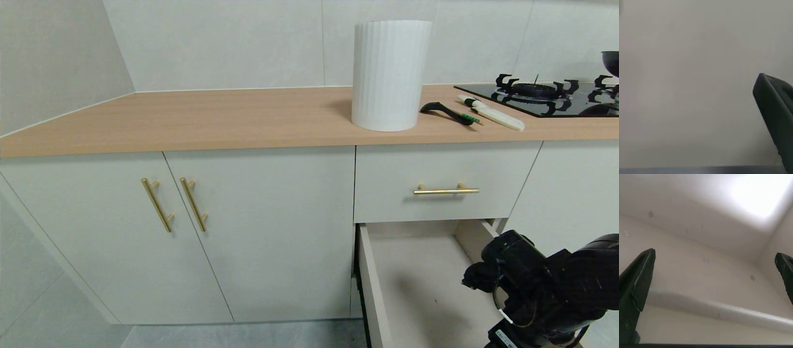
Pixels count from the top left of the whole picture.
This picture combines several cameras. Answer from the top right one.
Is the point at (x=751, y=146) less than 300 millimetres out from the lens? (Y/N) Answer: N
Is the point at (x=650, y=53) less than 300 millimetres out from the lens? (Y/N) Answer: N
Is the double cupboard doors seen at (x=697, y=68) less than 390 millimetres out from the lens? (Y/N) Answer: N
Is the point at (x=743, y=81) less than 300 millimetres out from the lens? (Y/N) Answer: N
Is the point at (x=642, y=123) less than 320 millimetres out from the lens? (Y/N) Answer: N
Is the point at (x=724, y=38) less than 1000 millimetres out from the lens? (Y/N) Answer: Y
